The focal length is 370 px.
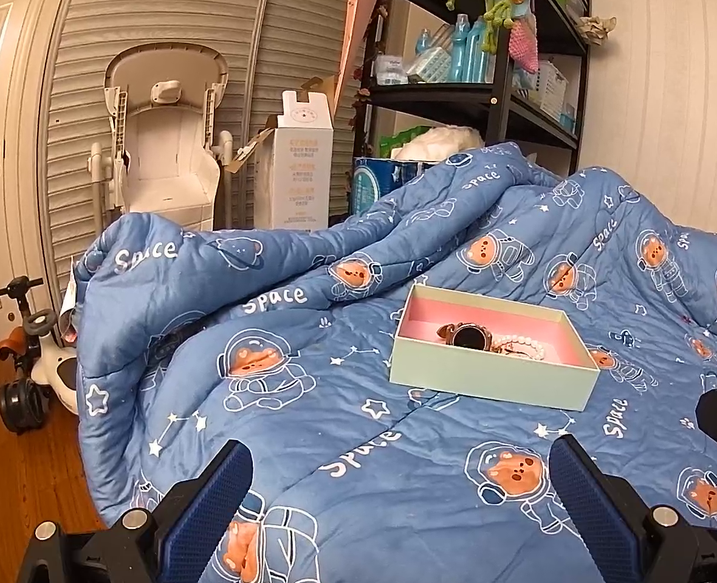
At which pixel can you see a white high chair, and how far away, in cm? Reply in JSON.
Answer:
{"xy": [166, 137], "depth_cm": 119.3}

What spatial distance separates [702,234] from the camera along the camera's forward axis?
0.521 meters

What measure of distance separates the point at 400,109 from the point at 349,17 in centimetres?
41.3

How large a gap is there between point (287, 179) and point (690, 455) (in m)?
0.747

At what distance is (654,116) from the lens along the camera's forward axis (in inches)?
39.78

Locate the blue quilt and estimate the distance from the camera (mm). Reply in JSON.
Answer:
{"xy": [403, 563], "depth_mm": 160}

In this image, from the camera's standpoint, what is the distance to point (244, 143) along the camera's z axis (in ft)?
4.885

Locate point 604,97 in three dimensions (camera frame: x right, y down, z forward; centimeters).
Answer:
(98.2, -85.6, 115.5)

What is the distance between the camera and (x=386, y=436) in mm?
269

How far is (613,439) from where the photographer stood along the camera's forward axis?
0.262 meters

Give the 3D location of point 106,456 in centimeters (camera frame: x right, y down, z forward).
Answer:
(-23.9, 14.0, 26.0)

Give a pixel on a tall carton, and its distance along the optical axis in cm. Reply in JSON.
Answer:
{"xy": [299, 168], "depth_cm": 68.8}

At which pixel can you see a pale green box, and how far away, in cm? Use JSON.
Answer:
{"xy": [488, 377], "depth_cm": 31.7}

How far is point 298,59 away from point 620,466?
1.876m

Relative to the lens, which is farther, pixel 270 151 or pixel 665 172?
pixel 665 172

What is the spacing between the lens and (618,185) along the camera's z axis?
1.746 feet

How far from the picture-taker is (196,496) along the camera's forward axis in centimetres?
7.5

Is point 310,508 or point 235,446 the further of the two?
point 310,508

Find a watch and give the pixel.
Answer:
[466,338]

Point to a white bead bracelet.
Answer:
(524, 347)

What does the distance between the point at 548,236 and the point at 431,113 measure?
33.38 inches

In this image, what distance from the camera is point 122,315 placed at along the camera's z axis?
0.297 meters

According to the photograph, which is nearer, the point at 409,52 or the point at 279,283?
the point at 279,283
